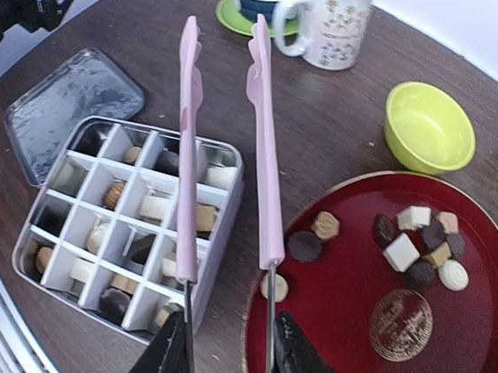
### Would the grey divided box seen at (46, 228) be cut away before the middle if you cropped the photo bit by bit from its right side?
No

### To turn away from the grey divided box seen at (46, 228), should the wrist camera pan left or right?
Right

